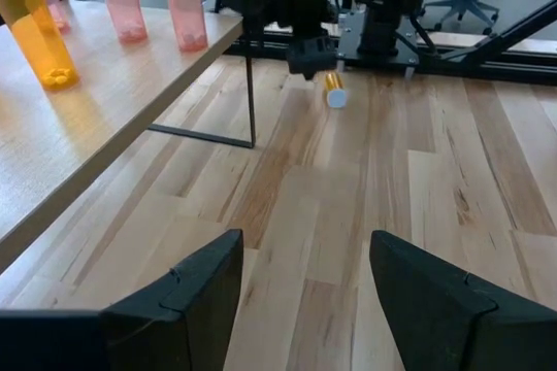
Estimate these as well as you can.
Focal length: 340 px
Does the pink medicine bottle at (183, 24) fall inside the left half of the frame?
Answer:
Yes.
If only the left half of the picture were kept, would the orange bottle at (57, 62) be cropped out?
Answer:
No.
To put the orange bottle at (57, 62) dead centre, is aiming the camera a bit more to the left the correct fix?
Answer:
Yes.
